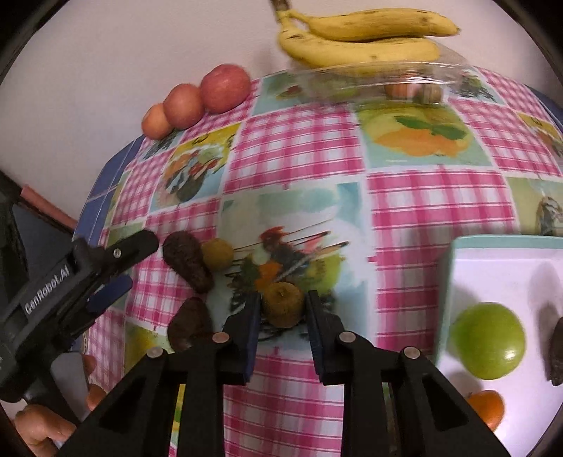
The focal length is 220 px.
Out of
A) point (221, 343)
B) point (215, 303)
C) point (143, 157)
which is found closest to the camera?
point (221, 343)

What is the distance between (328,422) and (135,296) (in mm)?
220

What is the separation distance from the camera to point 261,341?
132 mm

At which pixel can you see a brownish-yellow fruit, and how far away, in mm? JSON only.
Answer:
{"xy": [283, 304], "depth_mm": 114}

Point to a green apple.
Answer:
(487, 346)

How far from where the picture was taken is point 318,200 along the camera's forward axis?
0.500 ft

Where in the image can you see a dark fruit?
(556, 352)

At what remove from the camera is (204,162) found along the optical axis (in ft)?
0.732

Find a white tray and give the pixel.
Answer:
(493,267)

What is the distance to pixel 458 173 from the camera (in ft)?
0.375

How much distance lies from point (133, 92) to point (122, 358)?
490mm

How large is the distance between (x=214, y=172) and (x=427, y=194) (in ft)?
0.637

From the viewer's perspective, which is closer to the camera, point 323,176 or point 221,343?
point 221,343

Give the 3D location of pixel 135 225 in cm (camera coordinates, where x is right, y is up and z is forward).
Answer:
(-19.4, 2.1, 24.1)

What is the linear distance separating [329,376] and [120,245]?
0.129m

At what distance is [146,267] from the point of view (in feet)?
0.664

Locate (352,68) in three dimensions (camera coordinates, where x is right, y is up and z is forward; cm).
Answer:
(6.0, 14.6, 13.1)

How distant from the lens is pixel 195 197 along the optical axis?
20.6 centimetres

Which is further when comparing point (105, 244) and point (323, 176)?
point (105, 244)

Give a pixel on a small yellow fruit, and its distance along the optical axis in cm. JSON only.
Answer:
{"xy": [218, 253], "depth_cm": 14.8}

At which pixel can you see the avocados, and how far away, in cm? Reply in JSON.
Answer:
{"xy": [188, 262], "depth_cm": 15.1}

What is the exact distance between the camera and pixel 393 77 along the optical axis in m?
0.131

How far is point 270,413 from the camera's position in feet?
0.358
